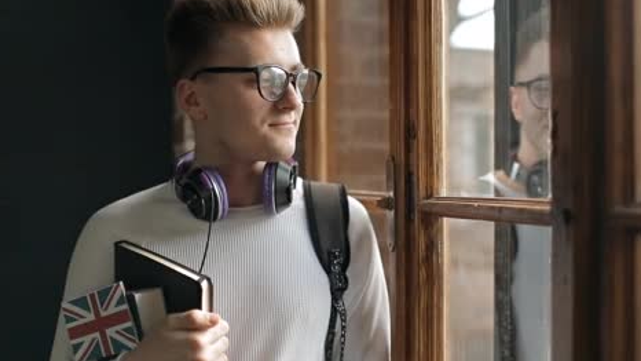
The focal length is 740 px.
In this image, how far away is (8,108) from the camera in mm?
1778

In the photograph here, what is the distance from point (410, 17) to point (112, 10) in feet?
3.56

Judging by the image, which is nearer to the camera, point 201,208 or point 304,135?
point 201,208

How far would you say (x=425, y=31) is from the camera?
101cm

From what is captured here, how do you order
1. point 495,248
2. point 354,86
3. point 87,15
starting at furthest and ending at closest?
1. point 87,15
2. point 354,86
3. point 495,248

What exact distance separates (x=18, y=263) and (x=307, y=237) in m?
1.07

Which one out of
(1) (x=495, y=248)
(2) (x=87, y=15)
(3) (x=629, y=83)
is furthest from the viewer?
(2) (x=87, y=15)

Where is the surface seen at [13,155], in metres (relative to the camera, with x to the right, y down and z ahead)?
(-0.75, -0.06, 1.79)

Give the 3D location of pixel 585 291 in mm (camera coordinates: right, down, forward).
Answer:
(233, 97, 648)

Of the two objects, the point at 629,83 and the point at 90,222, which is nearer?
the point at 629,83

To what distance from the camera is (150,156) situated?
190 centimetres

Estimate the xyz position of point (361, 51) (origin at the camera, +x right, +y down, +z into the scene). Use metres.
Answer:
(0.08, -0.25, 1.46)

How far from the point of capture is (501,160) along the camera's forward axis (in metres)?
0.90

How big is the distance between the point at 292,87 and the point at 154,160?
101 cm

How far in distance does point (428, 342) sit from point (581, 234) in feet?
1.30

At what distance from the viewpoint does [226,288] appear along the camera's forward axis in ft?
3.19

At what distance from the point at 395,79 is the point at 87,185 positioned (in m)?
1.08

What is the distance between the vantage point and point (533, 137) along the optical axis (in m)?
0.81

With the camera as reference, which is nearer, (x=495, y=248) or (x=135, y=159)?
(x=495, y=248)

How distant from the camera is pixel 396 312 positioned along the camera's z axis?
1047 millimetres

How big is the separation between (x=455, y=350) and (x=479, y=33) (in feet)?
1.38

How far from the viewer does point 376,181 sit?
1404 mm

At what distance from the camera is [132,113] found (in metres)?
1.88
